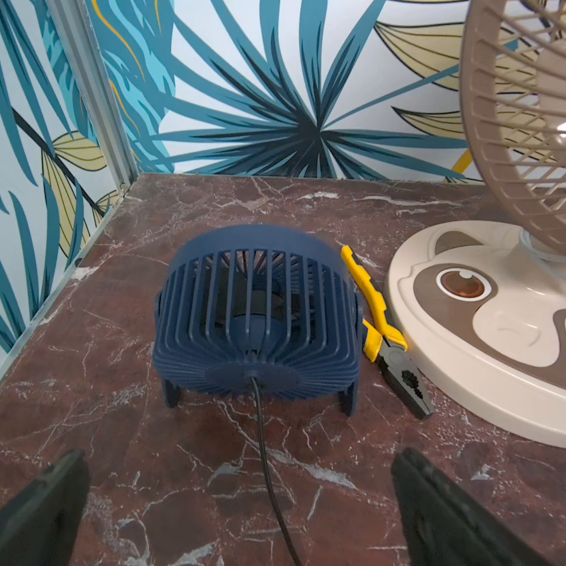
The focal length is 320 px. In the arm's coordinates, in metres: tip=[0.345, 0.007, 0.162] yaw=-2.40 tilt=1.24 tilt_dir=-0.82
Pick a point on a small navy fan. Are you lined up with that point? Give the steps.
Small navy fan: pixel (241, 305)
Spot straight below the gripper: (246, 542)
Offset right in the image ≈ 0.002 m
Offset up in the image ≈ 0.077 m
Image right, in the arm's axes = (cos(yaw), sin(yaw)) = (cos(-2.40), sin(-2.40)) = (-0.737, -0.675)
Image up, in the arm's axes = (-sin(yaw), cos(yaw)) = (0.675, -0.737)
Move = offset right · image right + offset up · image up = 0.002 · (-0.737, -0.675) + 0.077 · (0.675, -0.737) = (0.051, -0.058) m
Goal = tip + move = (0.345, 0.007) + (0.051, -0.058) = (0.396, -0.051) m
Distance to move = √(0.051² + (-0.058)²) = 0.077 m
Lined up (within 0.02 m)? 0.077 ≥ 0.02, so no
